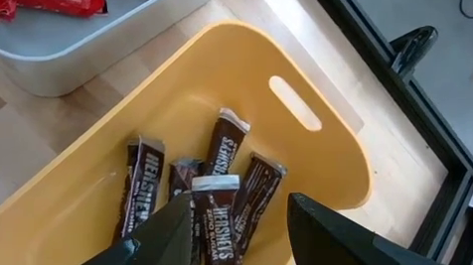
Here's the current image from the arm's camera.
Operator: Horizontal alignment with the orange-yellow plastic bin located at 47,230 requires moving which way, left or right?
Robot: left
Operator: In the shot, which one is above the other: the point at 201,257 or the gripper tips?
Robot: the gripper tips
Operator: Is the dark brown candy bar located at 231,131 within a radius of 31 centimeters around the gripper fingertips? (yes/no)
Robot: yes
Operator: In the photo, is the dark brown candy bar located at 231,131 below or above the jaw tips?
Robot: above
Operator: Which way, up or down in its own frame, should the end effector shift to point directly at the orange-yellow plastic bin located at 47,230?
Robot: down
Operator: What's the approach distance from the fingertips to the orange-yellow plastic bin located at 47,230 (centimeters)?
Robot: 7
